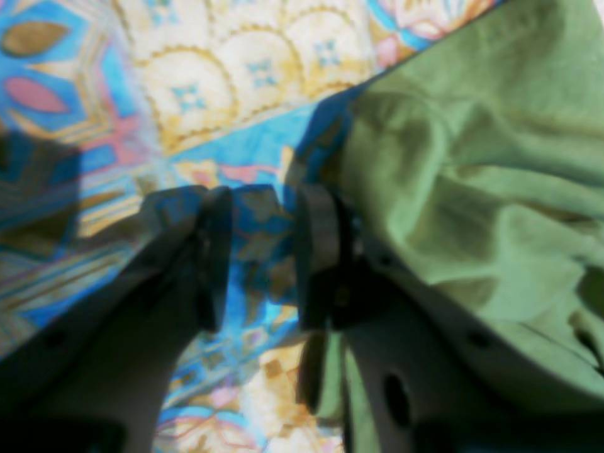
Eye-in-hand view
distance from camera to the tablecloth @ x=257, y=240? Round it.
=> 14 centimetres
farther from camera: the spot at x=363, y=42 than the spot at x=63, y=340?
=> Yep
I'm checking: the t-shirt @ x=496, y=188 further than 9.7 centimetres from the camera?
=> Yep
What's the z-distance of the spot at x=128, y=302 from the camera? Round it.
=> 7 centimetres
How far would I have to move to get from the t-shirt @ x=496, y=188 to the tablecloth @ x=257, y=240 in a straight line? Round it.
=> 11 centimetres
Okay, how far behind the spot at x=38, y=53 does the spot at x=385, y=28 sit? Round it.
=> 4 centimetres
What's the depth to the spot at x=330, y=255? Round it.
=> 9 centimetres
